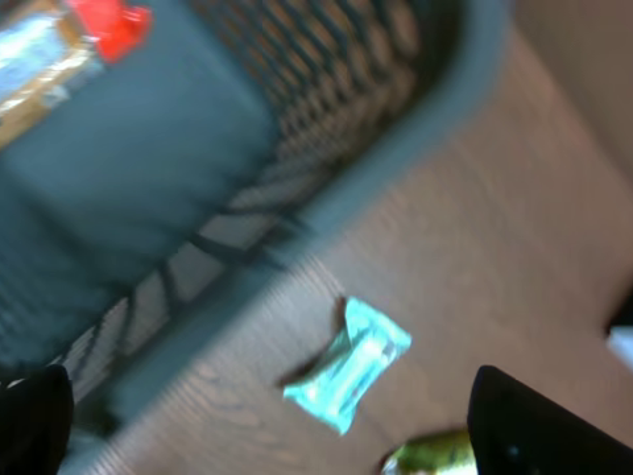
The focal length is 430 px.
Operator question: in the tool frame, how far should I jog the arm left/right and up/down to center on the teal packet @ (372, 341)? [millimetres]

right 112 millimetres, down 217 millimetres

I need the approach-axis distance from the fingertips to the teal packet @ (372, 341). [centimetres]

28.0 centimetres

